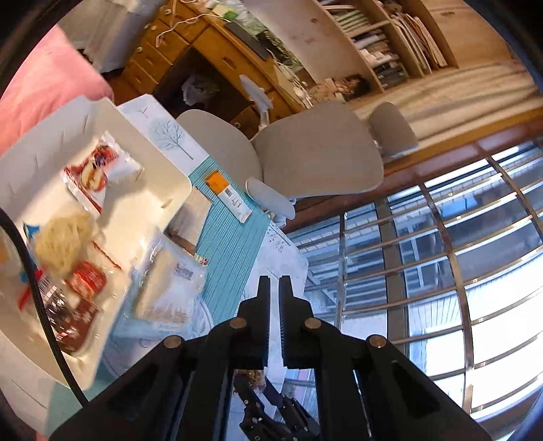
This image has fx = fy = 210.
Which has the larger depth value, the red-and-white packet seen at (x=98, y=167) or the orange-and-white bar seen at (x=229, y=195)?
Probably the orange-and-white bar.
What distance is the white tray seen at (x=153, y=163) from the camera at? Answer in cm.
I'd estimate 26.4 centimeters.
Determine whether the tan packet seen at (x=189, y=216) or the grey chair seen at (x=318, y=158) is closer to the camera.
I'd say the tan packet.
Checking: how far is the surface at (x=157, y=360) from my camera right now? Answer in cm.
I'd say 5.5 centimeters.
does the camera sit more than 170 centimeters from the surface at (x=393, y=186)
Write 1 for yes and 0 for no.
0
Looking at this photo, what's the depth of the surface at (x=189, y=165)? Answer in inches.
Estimated at 15.5 inches.
